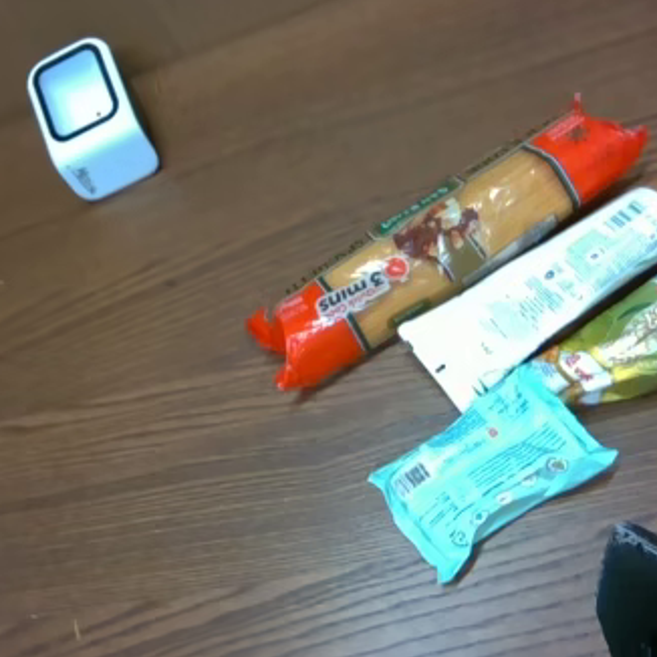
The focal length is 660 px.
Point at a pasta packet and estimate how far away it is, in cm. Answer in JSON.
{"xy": [426, 254], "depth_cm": 46.8}
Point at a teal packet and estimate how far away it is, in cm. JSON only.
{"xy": [514, 454], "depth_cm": 39.4}
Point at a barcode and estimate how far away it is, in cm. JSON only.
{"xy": [412, 478], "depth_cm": 41.1}
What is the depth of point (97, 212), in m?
0.64
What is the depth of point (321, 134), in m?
0.59
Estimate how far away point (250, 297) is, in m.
0.54
